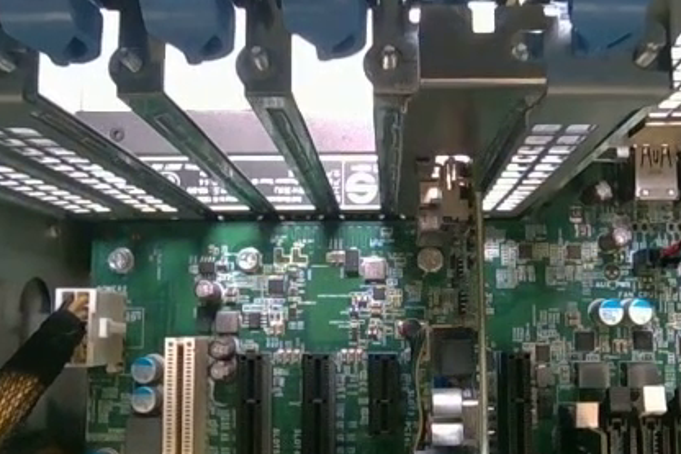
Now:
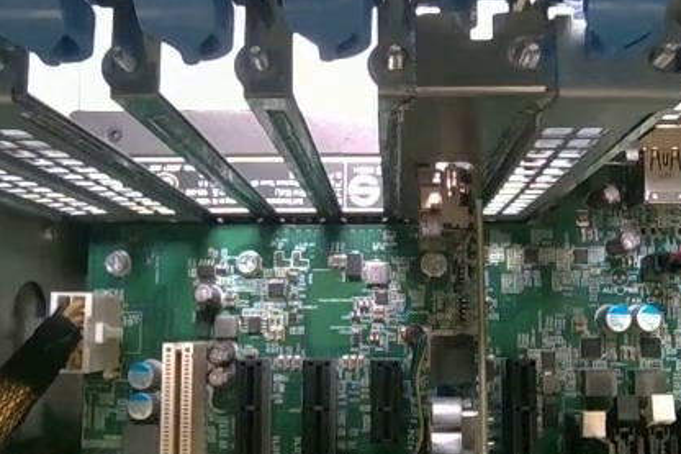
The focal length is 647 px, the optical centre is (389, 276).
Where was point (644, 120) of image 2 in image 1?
[629, 117]
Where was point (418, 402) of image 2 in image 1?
[416, 394]
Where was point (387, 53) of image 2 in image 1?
[381, 53]
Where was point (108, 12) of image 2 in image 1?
[115, 14]
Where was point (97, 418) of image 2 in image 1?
[101, 412]
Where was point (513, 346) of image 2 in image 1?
[508, 340]
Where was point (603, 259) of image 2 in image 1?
[595, 254]
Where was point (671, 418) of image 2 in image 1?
[663, 409]
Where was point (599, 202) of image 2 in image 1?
[592, 198]
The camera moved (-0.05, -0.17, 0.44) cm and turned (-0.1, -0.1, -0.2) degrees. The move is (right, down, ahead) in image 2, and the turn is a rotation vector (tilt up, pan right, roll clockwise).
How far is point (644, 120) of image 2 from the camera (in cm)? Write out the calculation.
In image 1: (629, 117)
Lens distortion: small
Corrected for the turn = (629, 117) rotated by (0.1, 0.1, 0.2) degrees = (631, 117)
Shift in x = 631 − 644 = -13 px
Pixels from centre = 631 − 389 = 242 px
Depth = (focal length × move right − pixels from centre × move ahead) / shift = (647 × (-0.05) − 242 × 0.44) / (-13) = (-32.35 − 106.48) / (-13) = -138.83 / (-13) = 10.7 cm
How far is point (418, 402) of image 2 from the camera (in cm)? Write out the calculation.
In image 1: (416, 394)
Lens distortion: small
Corrected for the turn = (416, 394) rotated by (0.1, 0.1, 0.2) degrees = (417, 393)
Shift in y = 393 − 402 = -9 px, too small to triangulate
Depth ≈ 20.1 cm
